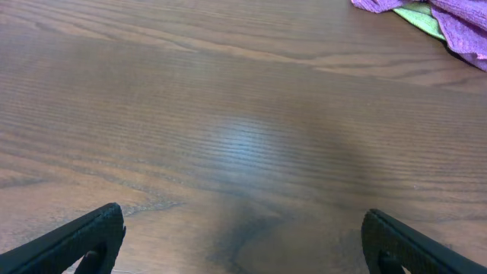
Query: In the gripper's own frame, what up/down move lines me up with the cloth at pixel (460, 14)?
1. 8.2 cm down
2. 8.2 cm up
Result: 2
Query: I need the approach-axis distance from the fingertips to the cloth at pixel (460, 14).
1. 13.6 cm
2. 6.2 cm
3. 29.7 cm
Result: 3
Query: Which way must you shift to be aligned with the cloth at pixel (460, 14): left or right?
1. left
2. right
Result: 2
